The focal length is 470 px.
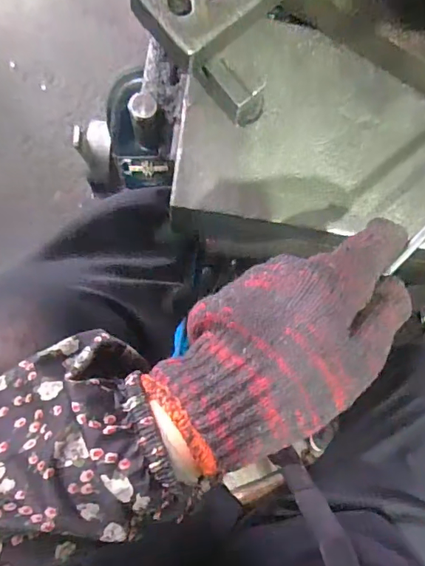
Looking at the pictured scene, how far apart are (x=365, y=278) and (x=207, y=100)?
181 millimetres

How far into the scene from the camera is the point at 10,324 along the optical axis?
0.819 ft

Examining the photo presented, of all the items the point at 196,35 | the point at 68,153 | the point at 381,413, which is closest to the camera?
the point at 196,35

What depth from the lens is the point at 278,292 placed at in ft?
0.716

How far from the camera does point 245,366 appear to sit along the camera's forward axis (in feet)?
0.672

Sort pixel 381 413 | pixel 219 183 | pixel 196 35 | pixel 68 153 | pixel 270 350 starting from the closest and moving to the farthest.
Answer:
pixel 270 350 → pixel 196 35 → pixel 219 183 → pixel 381 413 → pixel 68 153

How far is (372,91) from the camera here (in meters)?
0.344

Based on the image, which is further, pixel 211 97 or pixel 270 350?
pixel 211 97

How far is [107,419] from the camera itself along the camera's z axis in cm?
20.0

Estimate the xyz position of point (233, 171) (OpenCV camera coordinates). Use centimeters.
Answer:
(1.5, -7.5, 33.2)

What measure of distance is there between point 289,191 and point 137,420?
0.201 m

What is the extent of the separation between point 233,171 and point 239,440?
195 mm

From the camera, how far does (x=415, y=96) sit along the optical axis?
345mm

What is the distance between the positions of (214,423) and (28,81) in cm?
112.7

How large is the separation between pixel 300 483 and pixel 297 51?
348mm

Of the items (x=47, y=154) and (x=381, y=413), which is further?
(x=47, y=154)

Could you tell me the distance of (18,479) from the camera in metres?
0.199

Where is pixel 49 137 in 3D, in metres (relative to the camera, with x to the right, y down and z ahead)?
(-0.358, -0.318, 1.125)

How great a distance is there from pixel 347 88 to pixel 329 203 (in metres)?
0.085

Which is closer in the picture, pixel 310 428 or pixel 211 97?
pixel 310 428

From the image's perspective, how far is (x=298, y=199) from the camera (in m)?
0.334

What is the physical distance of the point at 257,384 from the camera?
202mm

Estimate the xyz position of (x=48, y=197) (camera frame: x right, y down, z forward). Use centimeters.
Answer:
(-34.2, -17.6, 105.7)
